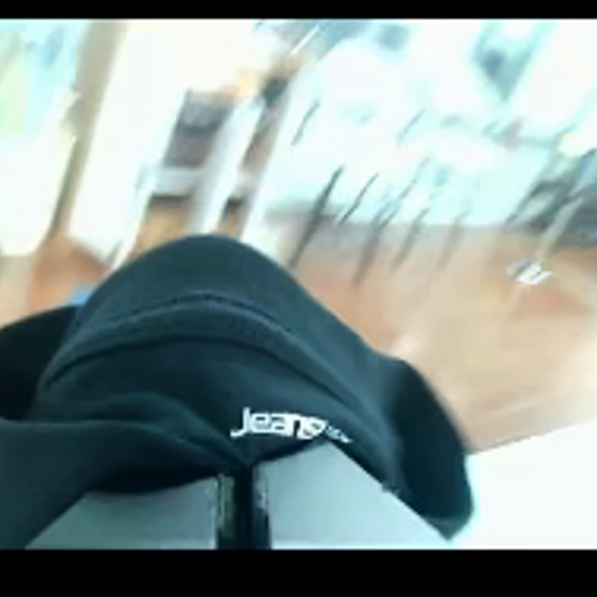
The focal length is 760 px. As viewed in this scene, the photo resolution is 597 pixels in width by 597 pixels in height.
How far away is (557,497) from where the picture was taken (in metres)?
1.26

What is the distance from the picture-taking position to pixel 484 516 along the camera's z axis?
45.83 inches

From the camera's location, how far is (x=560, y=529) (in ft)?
3.93

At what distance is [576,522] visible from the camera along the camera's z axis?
1222 millimetres
